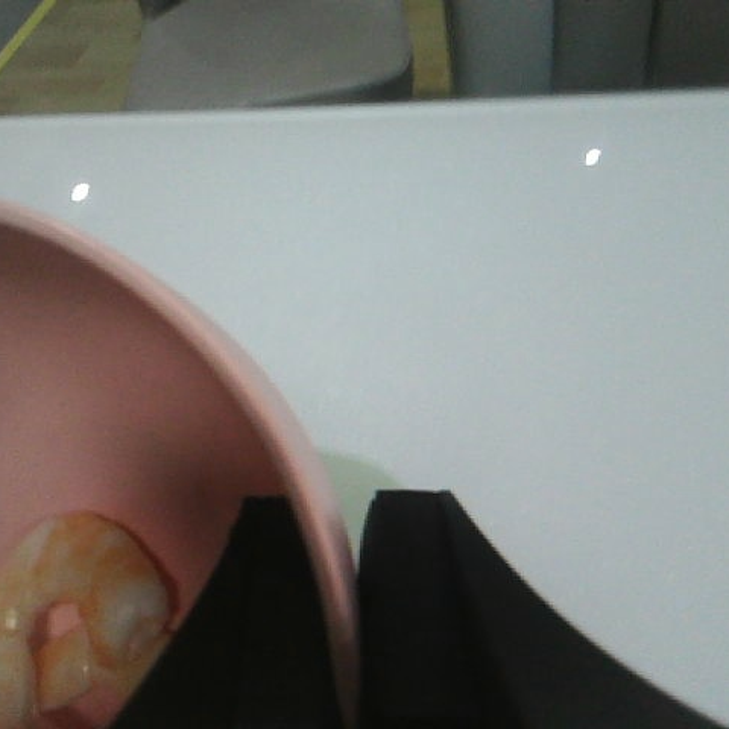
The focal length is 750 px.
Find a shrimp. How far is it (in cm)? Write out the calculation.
Position in the image: (78, 561)
Edge pixels: (33, 530), (87, 691)
Size in pixels = √((87 - 33)² + (691 - 530)²) = 170 px
True size ≈ 3.5 cm
Distance from the camera = focal length · true size / size in pixels = 750 · 3.5 / 170 = 15.4 cm
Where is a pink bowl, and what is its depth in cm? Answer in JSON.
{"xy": [34, 380], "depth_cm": 15.0}
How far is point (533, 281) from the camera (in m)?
0.427
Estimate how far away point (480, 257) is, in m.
0.446
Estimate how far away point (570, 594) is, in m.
0.316
